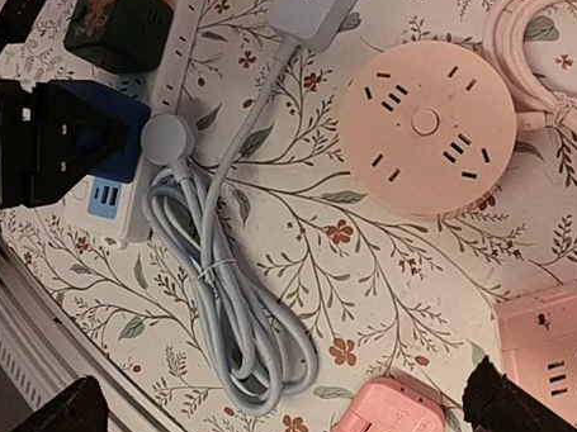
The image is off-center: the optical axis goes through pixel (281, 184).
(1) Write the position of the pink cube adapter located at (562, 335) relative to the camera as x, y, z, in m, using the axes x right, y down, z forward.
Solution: (0.120, 0.065, 0.150)
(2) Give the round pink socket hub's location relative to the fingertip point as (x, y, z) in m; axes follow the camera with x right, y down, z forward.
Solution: (0.076, -0.082, 0.128)
